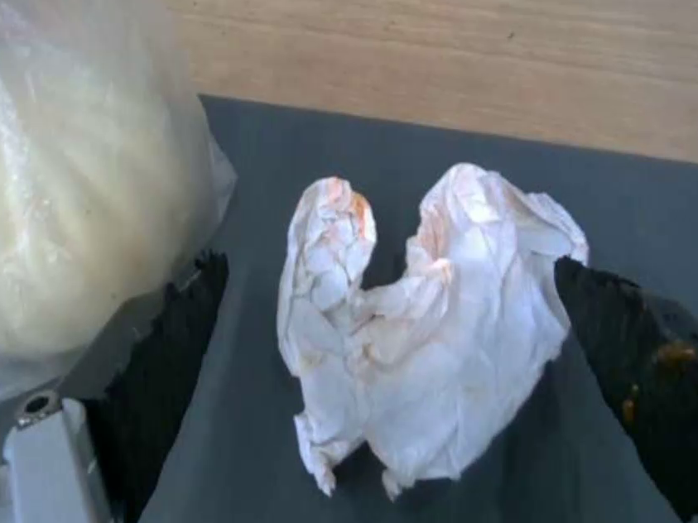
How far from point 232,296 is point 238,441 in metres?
0.032

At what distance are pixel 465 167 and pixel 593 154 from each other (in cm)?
6.6

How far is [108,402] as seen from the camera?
6.9cm

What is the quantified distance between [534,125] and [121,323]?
144 mm

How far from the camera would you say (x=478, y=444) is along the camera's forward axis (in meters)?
0.090

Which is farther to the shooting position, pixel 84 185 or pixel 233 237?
pixel 233 237

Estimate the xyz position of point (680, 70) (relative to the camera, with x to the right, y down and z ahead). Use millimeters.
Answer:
(139, -60, 165)

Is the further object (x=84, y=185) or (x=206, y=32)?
(x=206, y=32)

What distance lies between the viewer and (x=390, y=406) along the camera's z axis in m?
0.090

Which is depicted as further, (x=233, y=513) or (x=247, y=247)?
(x=247, y=247)

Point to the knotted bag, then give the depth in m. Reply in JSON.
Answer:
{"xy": [61, 186], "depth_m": 0.083}

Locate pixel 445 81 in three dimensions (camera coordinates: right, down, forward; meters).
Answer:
(0.039, -0.054, 0.161)

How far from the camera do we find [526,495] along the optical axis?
0.321 feet

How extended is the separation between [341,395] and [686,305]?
0.356ft

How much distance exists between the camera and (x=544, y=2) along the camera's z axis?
18.4 centimetres

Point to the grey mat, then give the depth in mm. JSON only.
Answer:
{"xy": [625, 211], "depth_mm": 133}

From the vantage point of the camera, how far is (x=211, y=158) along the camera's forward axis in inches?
5.09

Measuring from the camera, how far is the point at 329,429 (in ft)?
0.299

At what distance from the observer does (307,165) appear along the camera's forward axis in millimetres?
138
